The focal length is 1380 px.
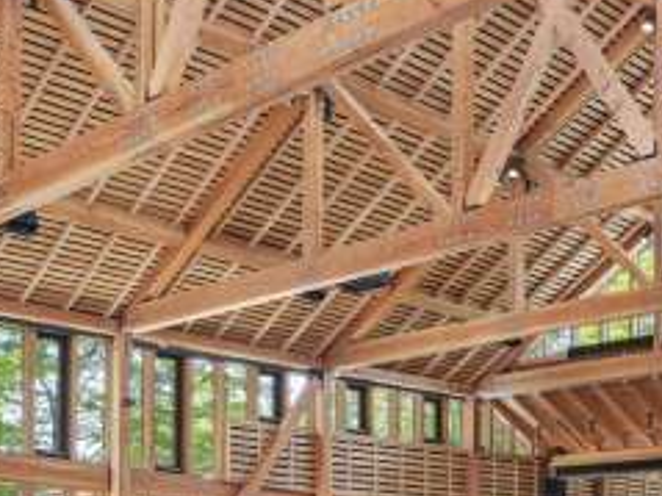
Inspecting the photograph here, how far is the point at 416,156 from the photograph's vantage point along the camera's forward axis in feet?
56.7

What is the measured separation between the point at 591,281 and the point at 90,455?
823 cm

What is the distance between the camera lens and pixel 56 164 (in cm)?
1096

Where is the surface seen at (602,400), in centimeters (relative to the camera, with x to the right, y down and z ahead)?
(424, 237, 2112)

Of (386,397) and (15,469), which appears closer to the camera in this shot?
(15,469)

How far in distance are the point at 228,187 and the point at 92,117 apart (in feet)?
6.88

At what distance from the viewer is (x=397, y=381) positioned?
21.2 m

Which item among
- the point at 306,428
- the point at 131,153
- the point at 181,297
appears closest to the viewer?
the point at 131,153

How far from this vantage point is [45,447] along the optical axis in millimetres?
17183

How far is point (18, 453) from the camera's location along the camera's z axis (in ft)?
55.0

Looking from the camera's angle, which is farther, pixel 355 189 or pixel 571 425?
pixel 571 425

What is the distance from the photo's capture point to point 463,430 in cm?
2215

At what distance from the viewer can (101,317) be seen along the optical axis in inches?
688

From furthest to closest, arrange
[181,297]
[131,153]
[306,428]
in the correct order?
[306,428] > [181,297] > [131,153]

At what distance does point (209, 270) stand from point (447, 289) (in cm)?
386

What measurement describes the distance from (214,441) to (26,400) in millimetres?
2880

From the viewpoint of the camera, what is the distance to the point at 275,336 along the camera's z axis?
63.1 feet

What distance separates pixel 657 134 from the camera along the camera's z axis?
32.3 feet

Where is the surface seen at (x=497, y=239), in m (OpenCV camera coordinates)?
(1.38, -0.07, 11.38)

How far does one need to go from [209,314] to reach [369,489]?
5830 millimetres

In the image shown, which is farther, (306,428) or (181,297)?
(306,428)

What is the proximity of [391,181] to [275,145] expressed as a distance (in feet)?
6.44

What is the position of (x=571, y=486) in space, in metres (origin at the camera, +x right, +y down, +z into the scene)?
(4.10, 4.06, 23.00)
